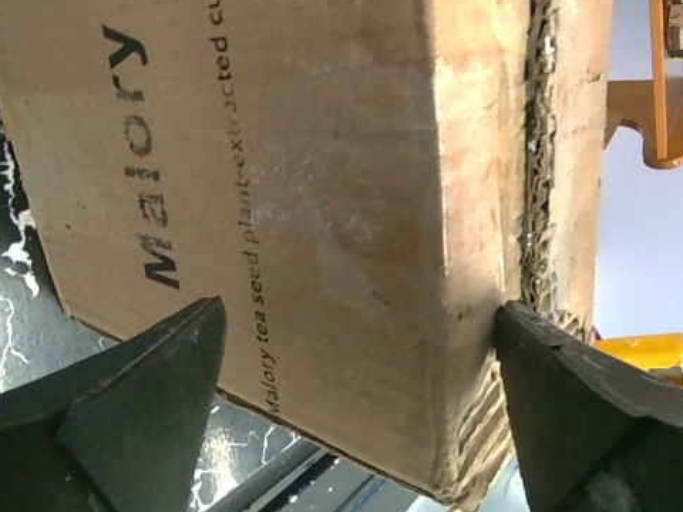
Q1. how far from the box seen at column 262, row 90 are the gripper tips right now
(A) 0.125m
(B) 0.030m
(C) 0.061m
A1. (C)

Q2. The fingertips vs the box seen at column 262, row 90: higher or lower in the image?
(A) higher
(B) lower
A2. (B)

